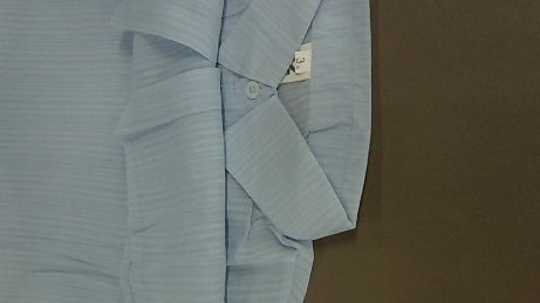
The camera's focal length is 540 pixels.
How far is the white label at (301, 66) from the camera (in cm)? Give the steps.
Actual size: about 2.5 cm
Edges: (295, 81), (311, 47)
Apparent size = sqrt((311 - 295)^2 + (81 - 47)^2) = 38 px
Depth = focal length * actual size / apparent size = 540 * 2.5 / 38 = 35.5 cm
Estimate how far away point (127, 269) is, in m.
0.399
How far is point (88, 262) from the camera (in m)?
0.415
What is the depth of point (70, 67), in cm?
44.8
